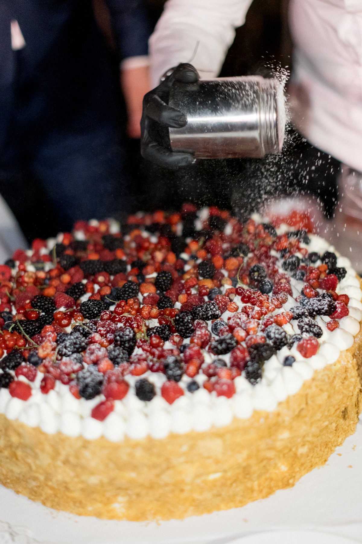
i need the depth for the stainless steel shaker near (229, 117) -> 51.7 cm
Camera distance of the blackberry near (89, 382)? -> 50.8 cm
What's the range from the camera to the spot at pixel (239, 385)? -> 50.9 cm
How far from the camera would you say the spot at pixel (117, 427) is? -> 49.1 cm
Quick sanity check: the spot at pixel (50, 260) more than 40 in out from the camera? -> no
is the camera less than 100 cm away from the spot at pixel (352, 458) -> yes
